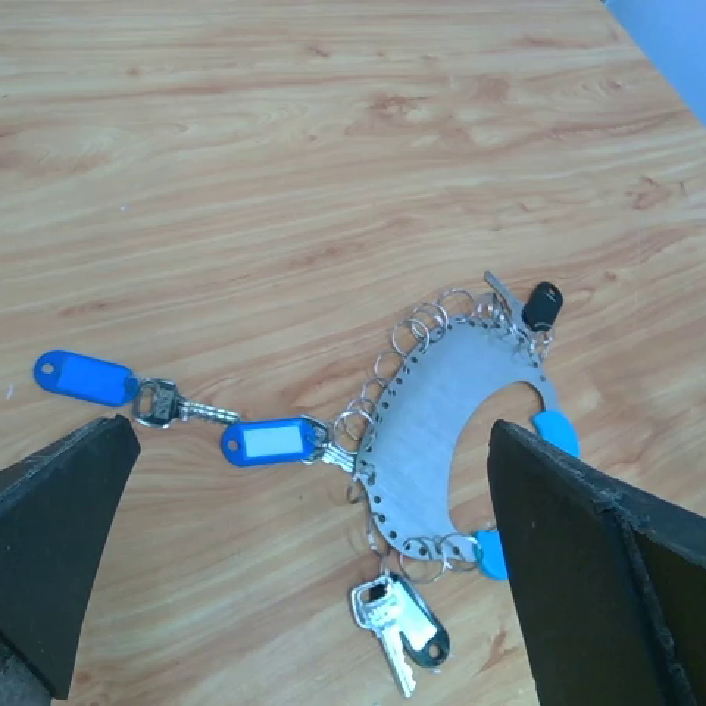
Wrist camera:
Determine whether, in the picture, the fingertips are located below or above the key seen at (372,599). above
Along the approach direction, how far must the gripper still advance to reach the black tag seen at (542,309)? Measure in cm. around 21.6 cm
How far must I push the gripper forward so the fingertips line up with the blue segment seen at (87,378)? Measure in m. around 0.104 m
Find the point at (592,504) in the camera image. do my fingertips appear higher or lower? higher
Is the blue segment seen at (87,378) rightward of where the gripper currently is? no
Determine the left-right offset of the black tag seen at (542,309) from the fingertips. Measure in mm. 158 mm right
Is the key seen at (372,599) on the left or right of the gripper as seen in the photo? right
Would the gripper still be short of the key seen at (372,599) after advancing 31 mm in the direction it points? no
